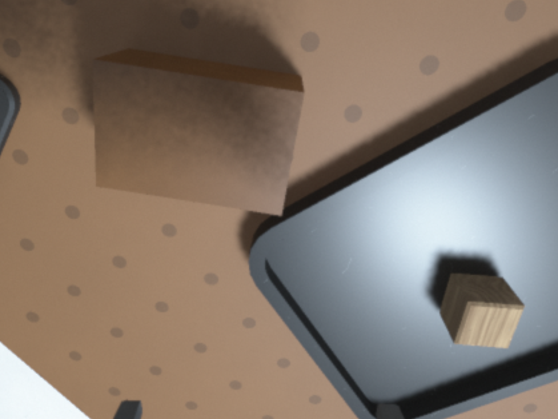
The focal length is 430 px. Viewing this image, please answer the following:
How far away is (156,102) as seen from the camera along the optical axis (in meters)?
0.15

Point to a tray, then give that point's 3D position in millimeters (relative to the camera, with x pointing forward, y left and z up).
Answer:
(489, 211), at (208, -98, -1)

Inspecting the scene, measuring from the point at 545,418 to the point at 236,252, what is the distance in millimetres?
215

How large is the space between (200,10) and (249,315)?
15.6cm

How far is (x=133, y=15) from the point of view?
0.577 feet

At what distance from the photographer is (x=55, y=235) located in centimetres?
22.2

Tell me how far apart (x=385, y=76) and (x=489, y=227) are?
0.290 feet

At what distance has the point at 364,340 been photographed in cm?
24.3

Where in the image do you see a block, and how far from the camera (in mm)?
[195, 128], 157 mm

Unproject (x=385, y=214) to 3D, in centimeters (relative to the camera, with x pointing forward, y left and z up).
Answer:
(20.9, -5.0, -0.2)

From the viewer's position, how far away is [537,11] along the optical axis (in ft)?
0.57

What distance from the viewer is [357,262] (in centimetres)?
22.1

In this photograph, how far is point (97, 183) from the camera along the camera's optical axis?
0.17 meters

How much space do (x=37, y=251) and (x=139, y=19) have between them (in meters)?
0.13

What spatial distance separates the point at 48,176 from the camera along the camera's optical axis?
0.21 meters

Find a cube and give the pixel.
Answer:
[481, 310]

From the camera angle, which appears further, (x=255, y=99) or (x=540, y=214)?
(x=540, y=214)

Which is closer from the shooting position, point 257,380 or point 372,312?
point 372,312

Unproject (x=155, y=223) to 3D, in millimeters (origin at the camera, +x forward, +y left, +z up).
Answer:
(217, 63, -7)

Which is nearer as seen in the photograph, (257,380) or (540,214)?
(540,214)
